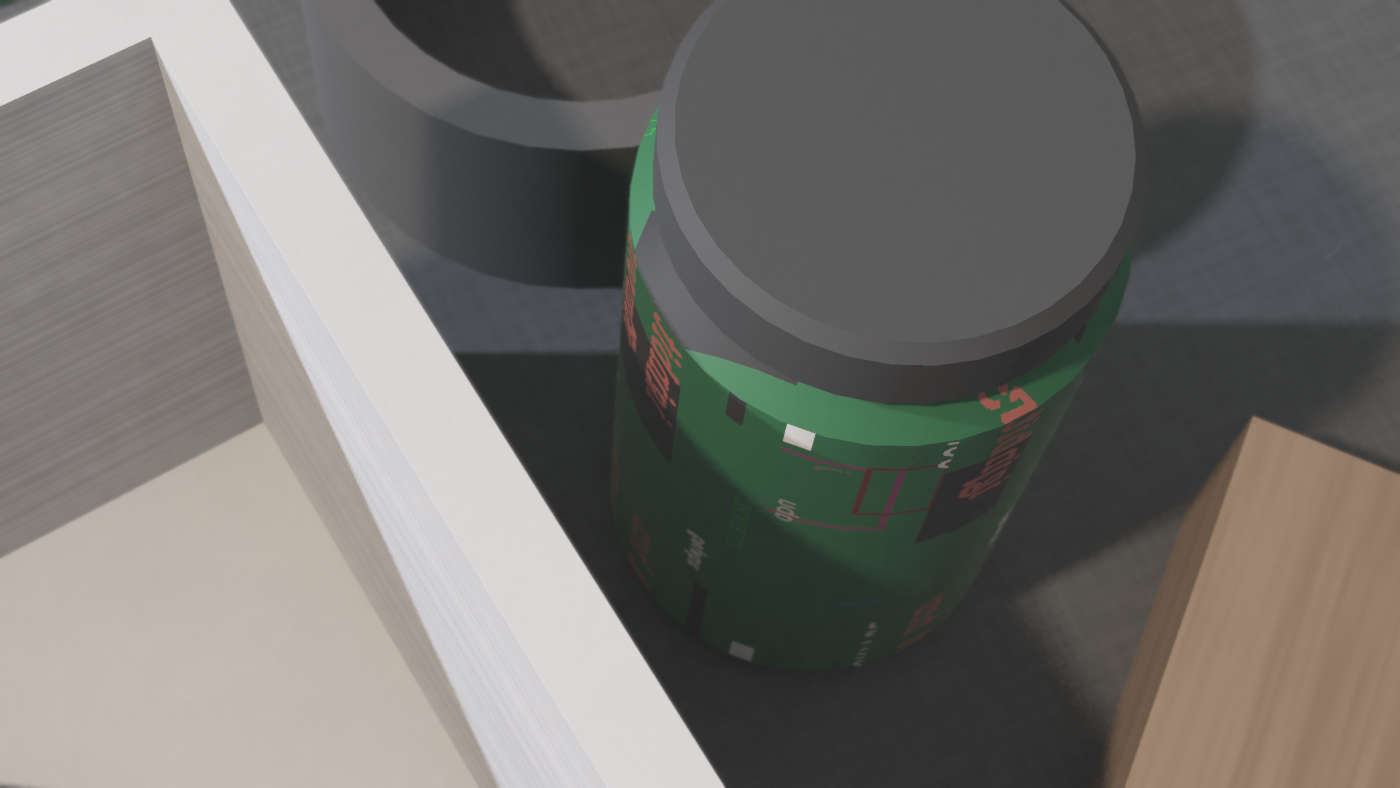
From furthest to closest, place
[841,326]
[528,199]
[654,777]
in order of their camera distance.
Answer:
1. [528,199]
2. [841,326]
3. [654,777]

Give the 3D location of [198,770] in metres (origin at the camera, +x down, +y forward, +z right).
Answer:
(0.059, 0.349, -0.078)

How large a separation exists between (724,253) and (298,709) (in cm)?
13.3

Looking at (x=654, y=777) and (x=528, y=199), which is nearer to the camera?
(x=654, y=777)

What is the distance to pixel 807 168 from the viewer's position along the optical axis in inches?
10.40

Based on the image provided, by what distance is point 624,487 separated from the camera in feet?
1.131

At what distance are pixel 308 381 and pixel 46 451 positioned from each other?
0.221ft

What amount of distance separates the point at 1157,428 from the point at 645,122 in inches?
4.20

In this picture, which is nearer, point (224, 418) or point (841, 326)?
point (841, 326)

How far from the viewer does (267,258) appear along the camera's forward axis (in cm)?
27.0

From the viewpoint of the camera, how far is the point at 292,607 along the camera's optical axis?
0.360m

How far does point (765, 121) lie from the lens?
10.49 inches

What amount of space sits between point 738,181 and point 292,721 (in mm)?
137

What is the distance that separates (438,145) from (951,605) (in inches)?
4.32

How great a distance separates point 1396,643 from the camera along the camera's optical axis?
13.10 inches

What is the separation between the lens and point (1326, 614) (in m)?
0.334

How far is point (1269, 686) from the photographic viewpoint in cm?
32.9

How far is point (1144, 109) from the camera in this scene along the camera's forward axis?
0.412 metres

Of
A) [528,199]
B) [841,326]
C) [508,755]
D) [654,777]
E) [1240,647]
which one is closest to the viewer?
[654,777]

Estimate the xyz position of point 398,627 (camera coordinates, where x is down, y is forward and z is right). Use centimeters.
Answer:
(3.6, 34.1, -4.6)

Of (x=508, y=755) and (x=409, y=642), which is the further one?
(x=409, y=642)

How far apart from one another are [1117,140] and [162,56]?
11.4cm

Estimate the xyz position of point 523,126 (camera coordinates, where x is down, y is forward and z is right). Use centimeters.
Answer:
(-4.2, 34.7, -2.7)
